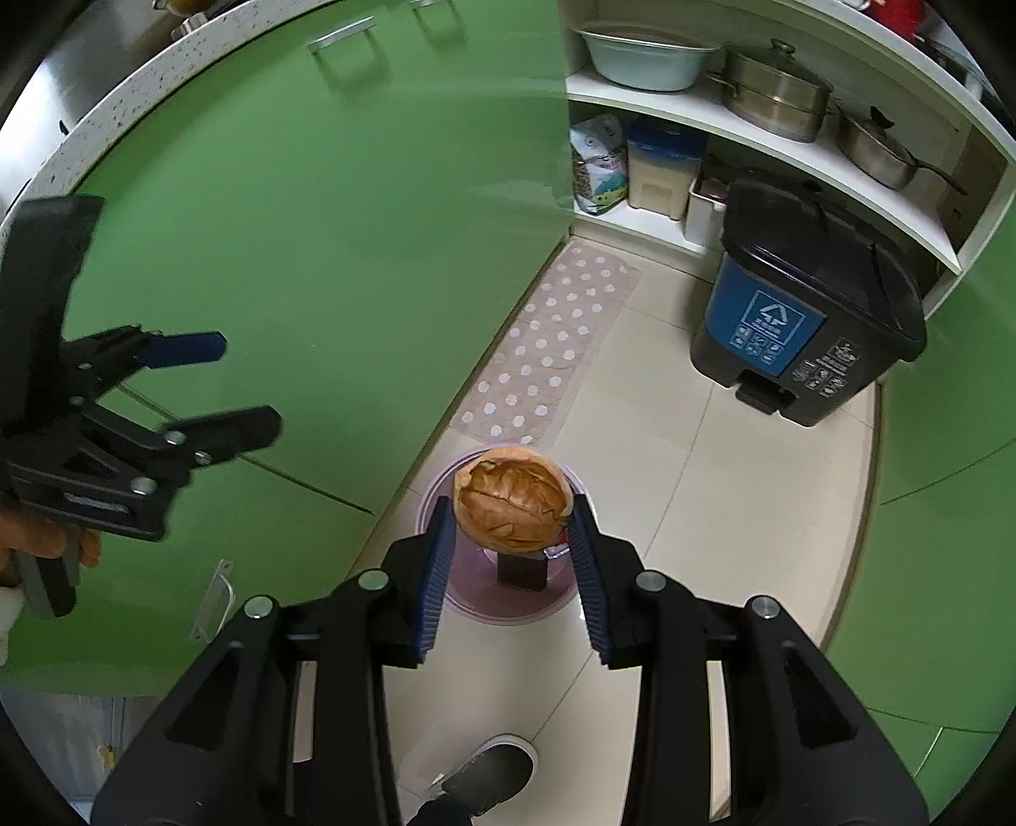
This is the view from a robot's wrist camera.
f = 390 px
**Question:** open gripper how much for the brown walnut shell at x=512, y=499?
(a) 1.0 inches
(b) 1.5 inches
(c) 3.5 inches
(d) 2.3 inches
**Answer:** b

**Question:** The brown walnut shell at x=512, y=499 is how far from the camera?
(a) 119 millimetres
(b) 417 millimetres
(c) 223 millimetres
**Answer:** a

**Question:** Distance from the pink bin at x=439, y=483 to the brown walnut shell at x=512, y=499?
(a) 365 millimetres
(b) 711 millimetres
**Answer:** a

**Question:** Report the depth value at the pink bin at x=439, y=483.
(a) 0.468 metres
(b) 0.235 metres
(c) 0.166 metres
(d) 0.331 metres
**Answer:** a

